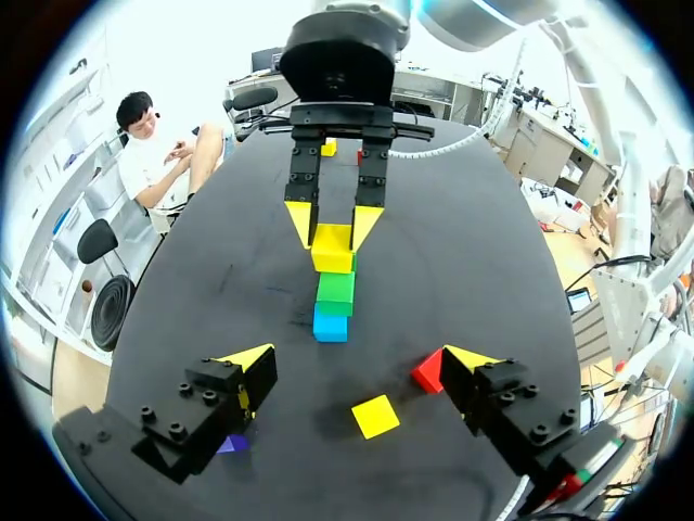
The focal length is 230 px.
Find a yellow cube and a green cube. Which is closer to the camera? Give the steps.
Yellow cube: pixel (374, 415), depth ≈ 15.9 cm
Green cube: pixel (336, 287), depth ≈ 19.1 cm
Comparison: 15.9 < 19.1
Answer: yellow cube
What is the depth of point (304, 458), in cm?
15.3
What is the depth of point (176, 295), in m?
0.242
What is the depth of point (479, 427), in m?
0.059
